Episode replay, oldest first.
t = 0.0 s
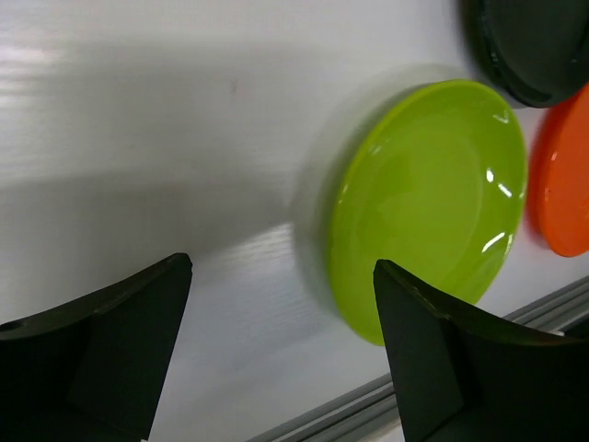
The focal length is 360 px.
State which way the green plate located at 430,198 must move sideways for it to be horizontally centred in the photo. Left.
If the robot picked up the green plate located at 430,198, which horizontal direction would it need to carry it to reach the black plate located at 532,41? Right.
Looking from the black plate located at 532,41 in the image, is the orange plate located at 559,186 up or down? Down.
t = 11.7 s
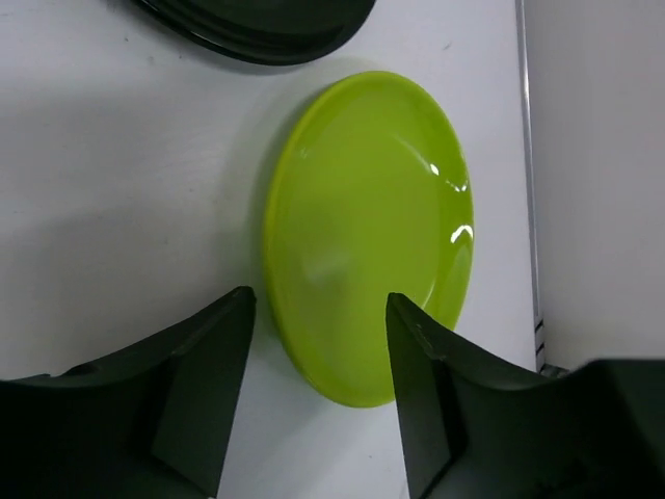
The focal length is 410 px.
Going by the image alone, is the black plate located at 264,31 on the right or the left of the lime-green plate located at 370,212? Left.
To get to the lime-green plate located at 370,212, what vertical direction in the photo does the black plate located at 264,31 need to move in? Down.
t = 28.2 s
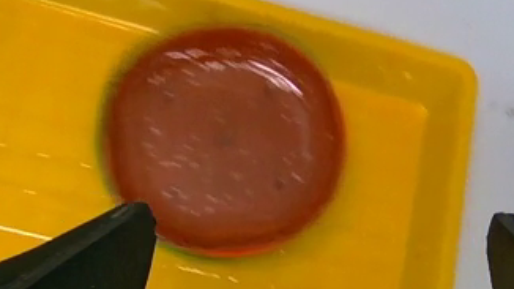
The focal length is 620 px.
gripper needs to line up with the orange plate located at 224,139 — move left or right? Left.
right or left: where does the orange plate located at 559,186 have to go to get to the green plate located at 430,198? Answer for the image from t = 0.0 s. Left.
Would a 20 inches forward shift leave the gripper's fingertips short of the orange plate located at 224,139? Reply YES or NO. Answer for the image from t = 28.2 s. NO.
